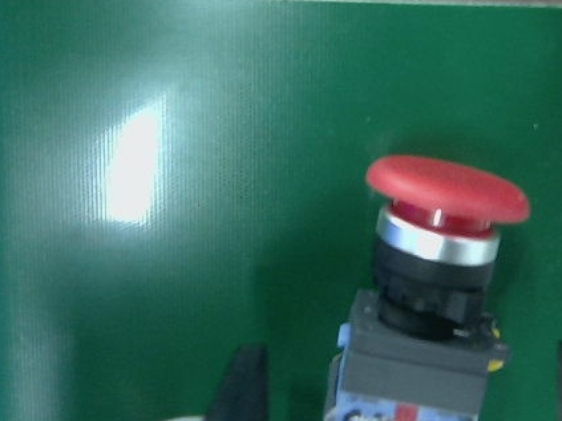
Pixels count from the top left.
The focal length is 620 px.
Compute the left/right, up/down and forward/back components of the move to the red-capped button, in the hand frame. I need it in centimetres. Return JSON. Positive means right and down and forward.
Answer:
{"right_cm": 0.8, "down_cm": -4.8, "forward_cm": -0.8}
